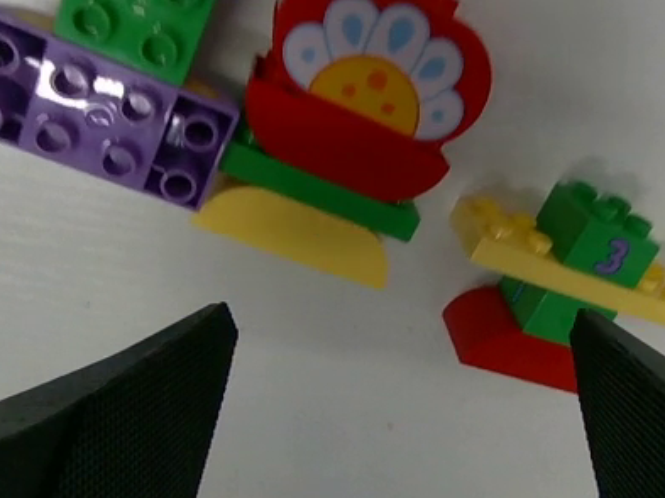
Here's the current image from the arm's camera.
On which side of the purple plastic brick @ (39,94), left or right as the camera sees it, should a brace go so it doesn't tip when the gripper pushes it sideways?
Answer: Left.
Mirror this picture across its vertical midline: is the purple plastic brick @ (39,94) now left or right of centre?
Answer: Right.
